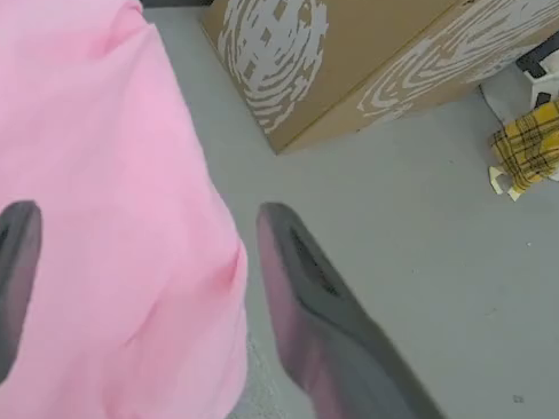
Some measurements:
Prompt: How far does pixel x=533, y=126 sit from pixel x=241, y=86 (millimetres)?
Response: 475 mm

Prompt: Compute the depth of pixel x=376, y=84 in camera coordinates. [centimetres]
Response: 68.5 cm

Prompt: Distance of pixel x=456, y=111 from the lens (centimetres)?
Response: 99.7 cm

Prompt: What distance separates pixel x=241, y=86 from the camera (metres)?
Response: 0.774 m

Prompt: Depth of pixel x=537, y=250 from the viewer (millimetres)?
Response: 940 mm

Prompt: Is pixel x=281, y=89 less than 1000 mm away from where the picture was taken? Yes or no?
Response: yes

